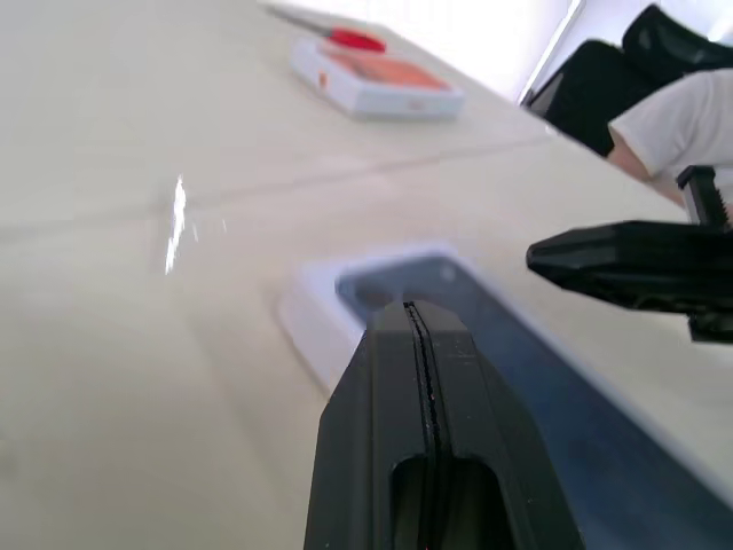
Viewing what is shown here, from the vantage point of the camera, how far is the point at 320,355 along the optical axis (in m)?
0.172

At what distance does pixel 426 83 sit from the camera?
0.480 metres

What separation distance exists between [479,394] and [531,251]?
13.3 centimetres

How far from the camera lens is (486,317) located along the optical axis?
190 millimetres

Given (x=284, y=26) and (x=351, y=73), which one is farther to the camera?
(x=284, y=26)

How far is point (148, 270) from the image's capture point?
7.19 inches

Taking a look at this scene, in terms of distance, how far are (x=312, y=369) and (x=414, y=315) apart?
99 millimetres

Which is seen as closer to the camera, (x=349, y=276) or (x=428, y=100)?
(x=349, y=276)

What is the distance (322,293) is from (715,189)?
0.191 m

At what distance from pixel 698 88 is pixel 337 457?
1.169 meters

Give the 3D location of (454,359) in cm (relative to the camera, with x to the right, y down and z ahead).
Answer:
(1.4, 1.3, 7.1)

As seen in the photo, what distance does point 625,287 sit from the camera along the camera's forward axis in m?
0.168

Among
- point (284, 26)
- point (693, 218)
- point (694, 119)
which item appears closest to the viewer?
point (693, 218)

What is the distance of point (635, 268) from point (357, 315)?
0.337ft

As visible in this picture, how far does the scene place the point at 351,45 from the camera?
1.842 feet

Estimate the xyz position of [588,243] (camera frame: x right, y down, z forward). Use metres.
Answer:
(0.085, -0.014, 0.172)

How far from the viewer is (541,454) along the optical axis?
60 millimetres

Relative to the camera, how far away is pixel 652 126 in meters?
0.935

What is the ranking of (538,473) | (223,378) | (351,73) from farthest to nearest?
(351,73) > (223,378) > (538,473)

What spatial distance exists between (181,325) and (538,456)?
5.58 inches

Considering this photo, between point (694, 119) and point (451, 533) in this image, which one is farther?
point (694, 119)

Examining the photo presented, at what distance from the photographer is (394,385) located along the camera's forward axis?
66mm

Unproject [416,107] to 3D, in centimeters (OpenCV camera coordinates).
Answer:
(5.0, -17.7, 46.3)
